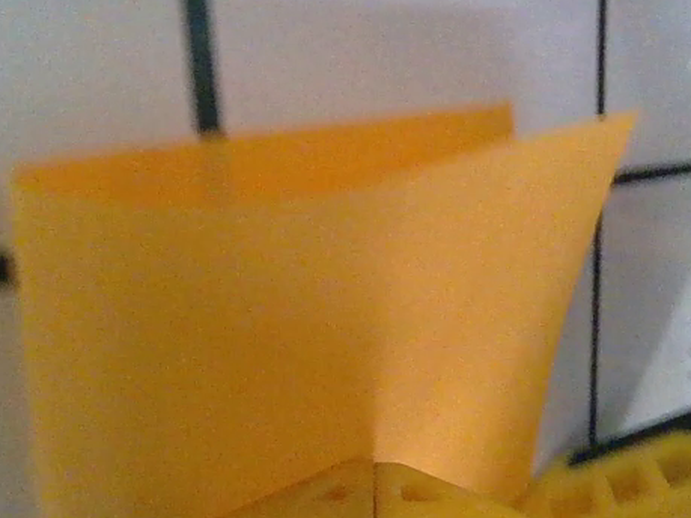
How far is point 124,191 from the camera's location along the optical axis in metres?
0.071

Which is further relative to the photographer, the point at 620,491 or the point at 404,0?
the point at 620,491

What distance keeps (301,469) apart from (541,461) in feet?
0.237

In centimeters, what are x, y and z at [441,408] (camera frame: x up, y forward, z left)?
(-2.8, 11.1, -1.8)

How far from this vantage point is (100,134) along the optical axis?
0.069m

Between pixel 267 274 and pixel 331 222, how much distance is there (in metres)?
0.013

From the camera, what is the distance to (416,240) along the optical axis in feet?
0.328

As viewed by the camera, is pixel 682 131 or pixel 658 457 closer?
pixel 658 457

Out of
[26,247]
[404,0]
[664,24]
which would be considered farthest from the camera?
[664,24]

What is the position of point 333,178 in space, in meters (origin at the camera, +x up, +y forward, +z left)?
(0.012, 0.091, 0.002)

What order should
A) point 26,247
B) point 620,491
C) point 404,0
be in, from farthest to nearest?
point 620,491, point 404,0, point 26,247

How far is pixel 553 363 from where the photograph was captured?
0.447 feet

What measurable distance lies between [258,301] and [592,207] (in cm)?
9.1

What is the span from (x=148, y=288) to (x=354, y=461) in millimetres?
41

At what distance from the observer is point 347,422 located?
96 millimetres

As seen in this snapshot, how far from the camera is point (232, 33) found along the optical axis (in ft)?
0.258

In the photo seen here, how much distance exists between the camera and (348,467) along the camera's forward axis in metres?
0.087

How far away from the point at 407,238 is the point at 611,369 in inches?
3.53

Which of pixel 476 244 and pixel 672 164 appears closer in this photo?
pixel 476 244

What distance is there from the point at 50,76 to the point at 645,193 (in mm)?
145

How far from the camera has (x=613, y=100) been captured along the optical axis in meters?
0.142

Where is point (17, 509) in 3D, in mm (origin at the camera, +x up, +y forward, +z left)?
(-29, 67, 37)

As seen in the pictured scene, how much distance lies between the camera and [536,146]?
122 mm
